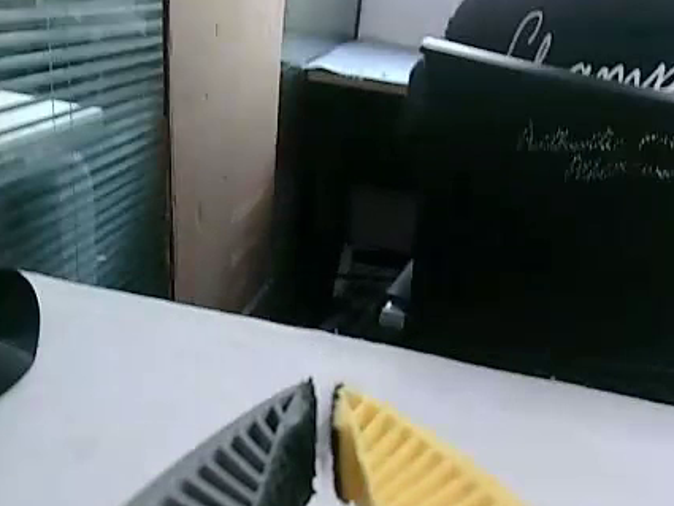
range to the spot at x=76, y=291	0.566 m
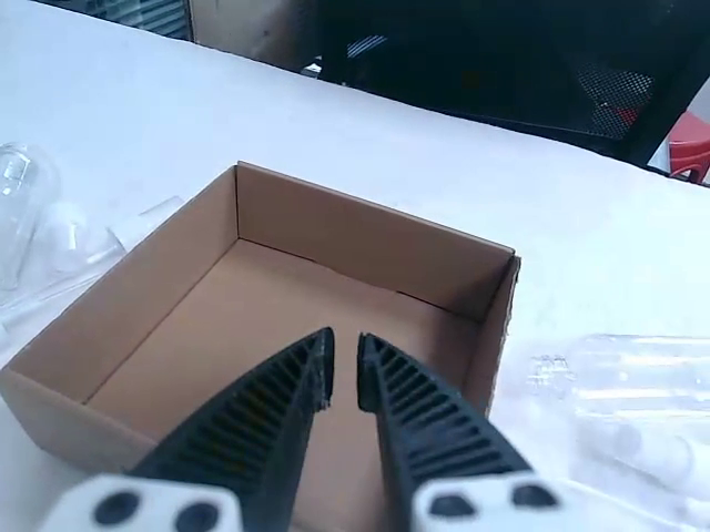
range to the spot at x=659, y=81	0.514 m
